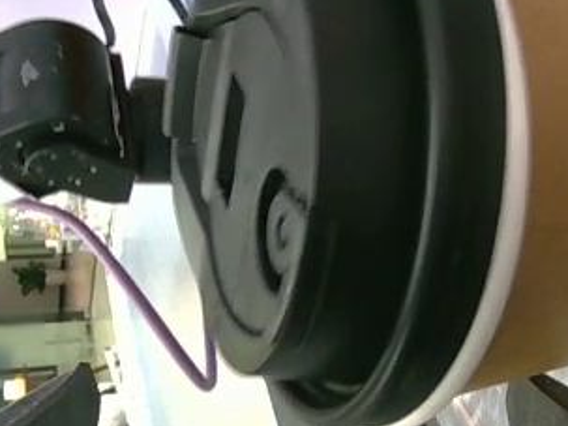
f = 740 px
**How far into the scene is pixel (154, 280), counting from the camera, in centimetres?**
Roughly 72.3cm from the viewpoint.

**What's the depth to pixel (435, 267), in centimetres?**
Its depth is about 9.6cm.

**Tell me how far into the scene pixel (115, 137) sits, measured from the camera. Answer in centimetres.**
39.8cm.

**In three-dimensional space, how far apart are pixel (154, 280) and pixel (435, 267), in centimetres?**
They're about 64.7cm apart.

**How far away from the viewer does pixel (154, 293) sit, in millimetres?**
Estimated at 725mm.

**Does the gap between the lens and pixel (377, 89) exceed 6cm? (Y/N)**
Y

